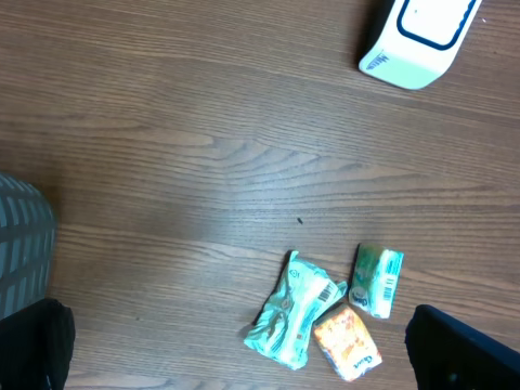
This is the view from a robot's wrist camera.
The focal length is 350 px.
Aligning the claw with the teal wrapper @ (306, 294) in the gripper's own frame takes 7.7 centimeters to the right and 20.1 centimeters down.
